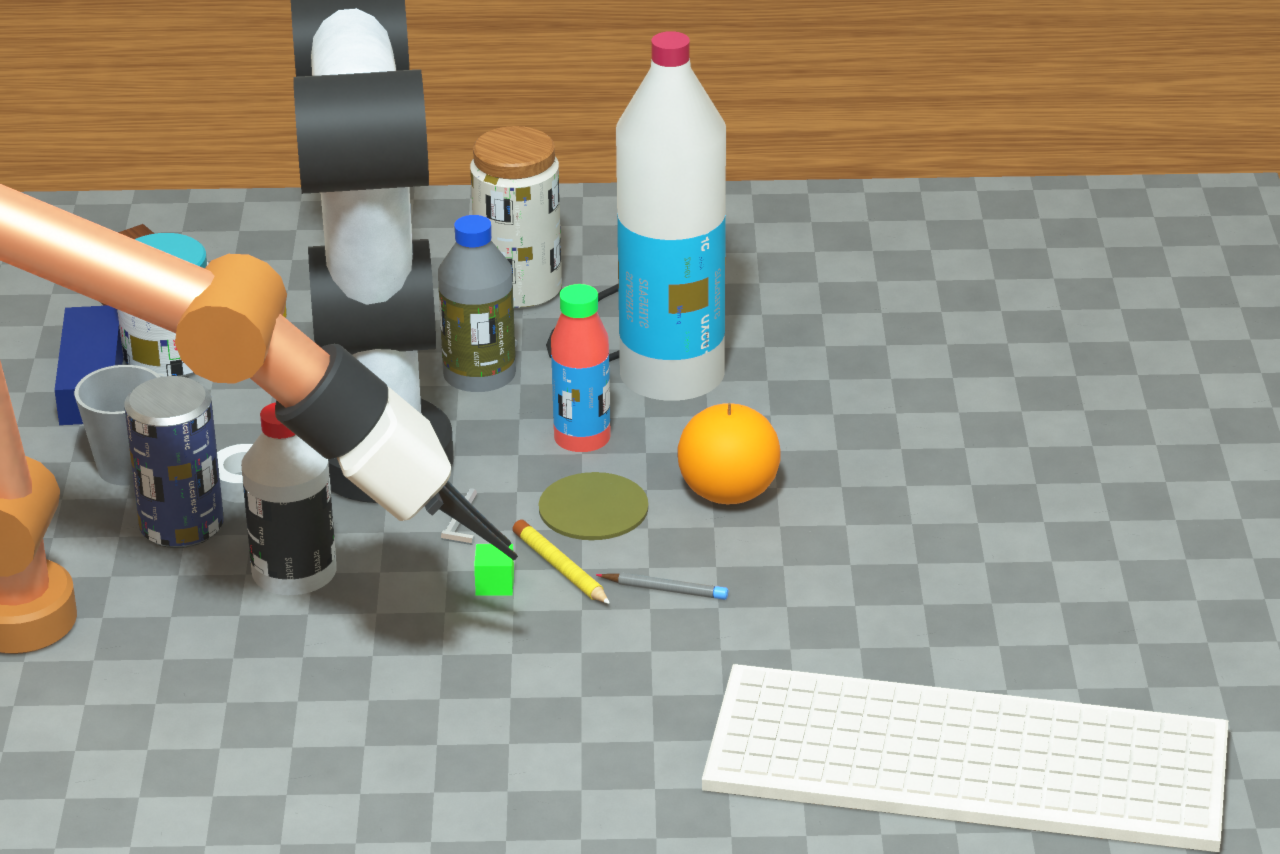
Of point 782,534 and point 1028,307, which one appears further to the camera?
point 1028,307

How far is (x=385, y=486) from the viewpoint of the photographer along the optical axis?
86.27 inches

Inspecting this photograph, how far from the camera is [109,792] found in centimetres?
222.7

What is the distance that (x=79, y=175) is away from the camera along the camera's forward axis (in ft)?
14.567

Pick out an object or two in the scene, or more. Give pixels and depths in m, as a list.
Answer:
- coaster [593,506]: 2.498 m
- pen [667,585]: 2.407 m

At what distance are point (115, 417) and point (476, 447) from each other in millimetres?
293

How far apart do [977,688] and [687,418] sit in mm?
410

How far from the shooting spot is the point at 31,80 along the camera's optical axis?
15.336ft

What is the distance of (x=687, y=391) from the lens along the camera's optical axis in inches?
103.35

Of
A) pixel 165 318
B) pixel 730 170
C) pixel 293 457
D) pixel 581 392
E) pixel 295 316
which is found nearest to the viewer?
pixel 165 318

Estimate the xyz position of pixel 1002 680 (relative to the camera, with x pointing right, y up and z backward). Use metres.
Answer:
(0.265, -0.185, -2.320)

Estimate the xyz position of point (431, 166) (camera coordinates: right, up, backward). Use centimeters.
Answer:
(-29.3, 36.6, -445.1)

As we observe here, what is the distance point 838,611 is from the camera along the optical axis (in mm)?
2390

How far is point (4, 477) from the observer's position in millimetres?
2288

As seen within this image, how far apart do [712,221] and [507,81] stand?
2.152 meters

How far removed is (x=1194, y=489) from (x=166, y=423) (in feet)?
2.652

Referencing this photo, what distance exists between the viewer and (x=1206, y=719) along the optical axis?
88.95 inches

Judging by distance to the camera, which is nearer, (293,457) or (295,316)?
(293,457)
